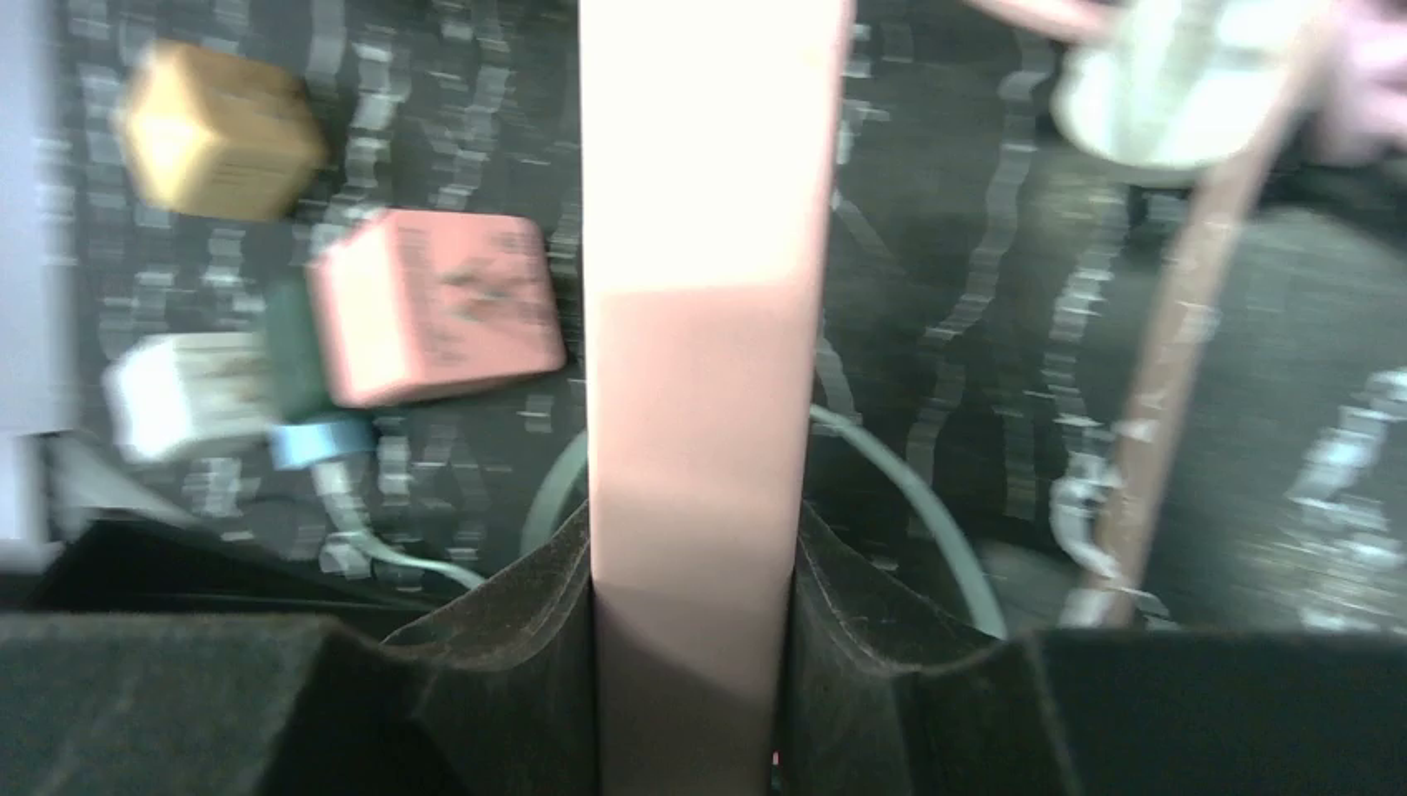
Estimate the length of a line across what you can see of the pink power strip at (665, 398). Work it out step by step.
True size ≈ 2.8 cm
Edges: (588, 398), (808, 398)
Apparent size = 808 − 588 = 220 px
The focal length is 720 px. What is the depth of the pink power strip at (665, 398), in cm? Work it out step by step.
Distance from the camera = focal length × true size ÷ apparent size = 720 × 2.8 ÷ 220 = 9.2 cm
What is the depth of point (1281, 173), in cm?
16.6
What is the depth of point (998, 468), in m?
0.207
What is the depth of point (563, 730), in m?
0.088
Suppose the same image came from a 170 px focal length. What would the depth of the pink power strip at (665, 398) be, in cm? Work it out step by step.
Distance from the camera = focal length × true size ÷ apparent size = 170 × 2.8 ÷ 220 = 2.2 cm
